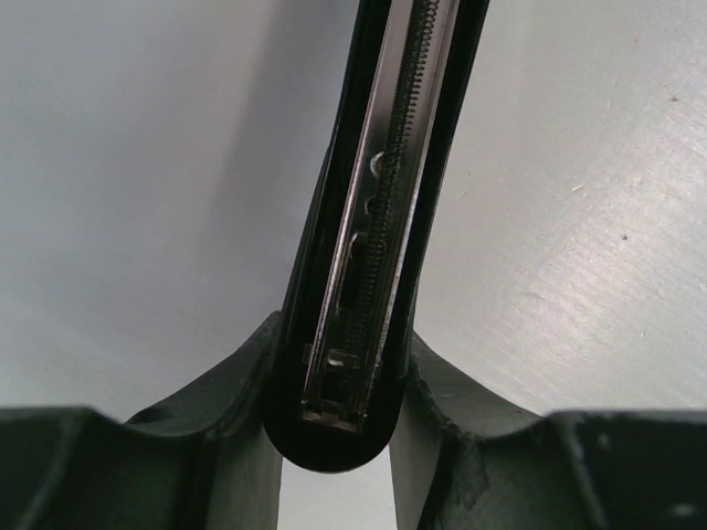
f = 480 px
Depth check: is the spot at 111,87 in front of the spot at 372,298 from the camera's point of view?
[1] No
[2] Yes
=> 1
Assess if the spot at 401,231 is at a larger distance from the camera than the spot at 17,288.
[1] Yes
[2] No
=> 2
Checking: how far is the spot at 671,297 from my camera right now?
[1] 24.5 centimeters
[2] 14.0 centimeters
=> 2
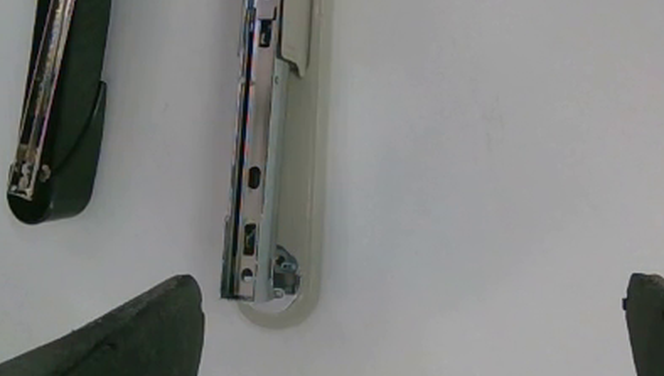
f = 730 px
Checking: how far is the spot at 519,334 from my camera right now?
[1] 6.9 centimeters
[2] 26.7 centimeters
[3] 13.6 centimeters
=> 2
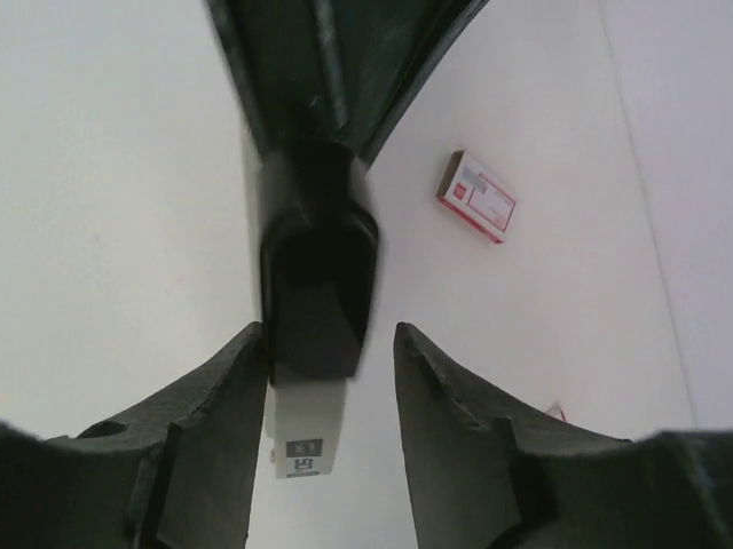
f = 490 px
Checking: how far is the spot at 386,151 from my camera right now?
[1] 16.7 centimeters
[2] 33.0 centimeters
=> 2
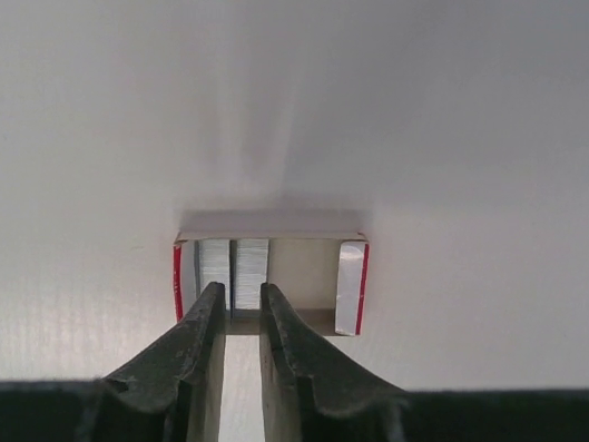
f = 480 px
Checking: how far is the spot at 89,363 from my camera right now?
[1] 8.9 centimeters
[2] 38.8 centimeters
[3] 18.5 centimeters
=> 3
